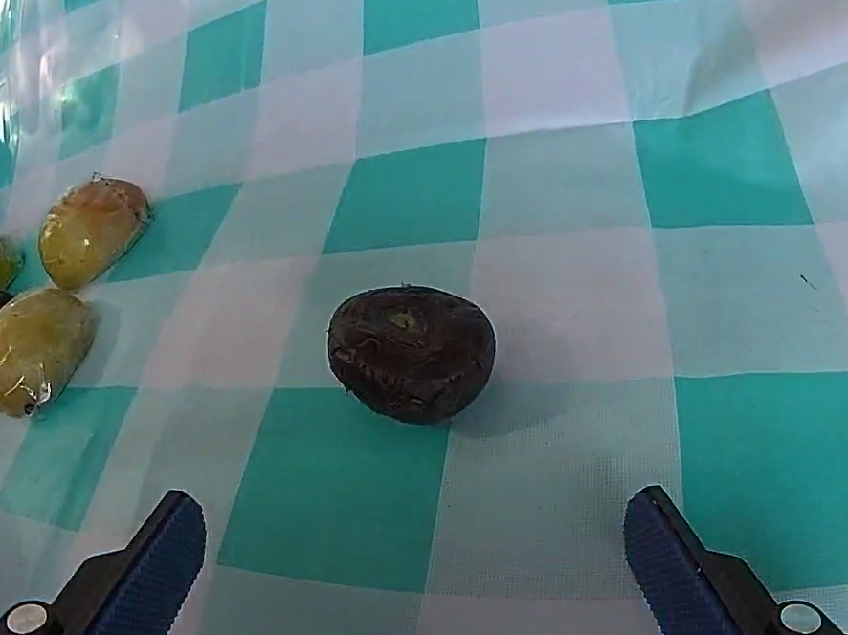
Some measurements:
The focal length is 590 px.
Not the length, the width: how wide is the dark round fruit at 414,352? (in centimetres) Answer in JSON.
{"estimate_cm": 4.2}
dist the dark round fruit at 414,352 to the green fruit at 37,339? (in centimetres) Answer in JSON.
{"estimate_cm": 16.4}
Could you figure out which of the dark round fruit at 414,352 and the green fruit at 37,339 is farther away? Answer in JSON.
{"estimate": "green fruit"}
